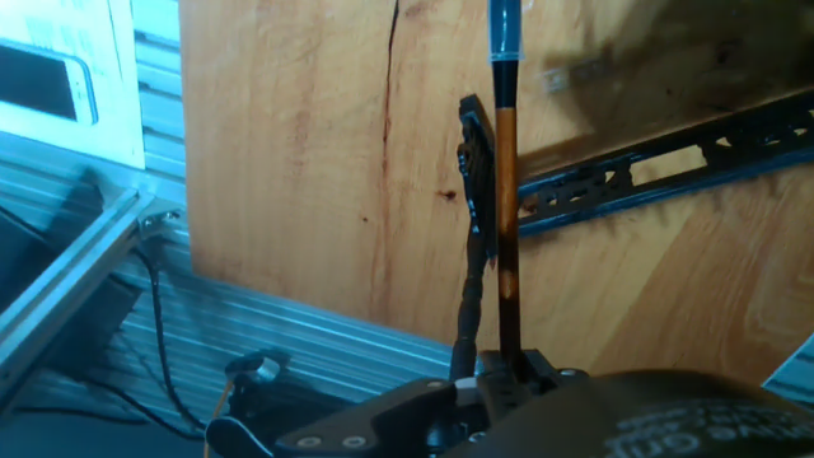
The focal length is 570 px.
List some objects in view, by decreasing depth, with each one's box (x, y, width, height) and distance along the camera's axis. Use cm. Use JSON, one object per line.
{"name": "smartphone", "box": [0, 41, 98, 84], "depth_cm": 51.3}
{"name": "white paper sheet", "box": [0, 0, 145, 169], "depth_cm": 47.7}

